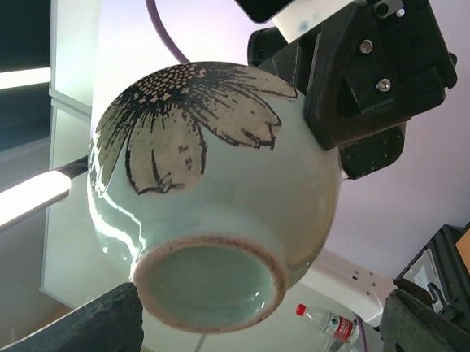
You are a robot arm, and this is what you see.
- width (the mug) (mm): 85
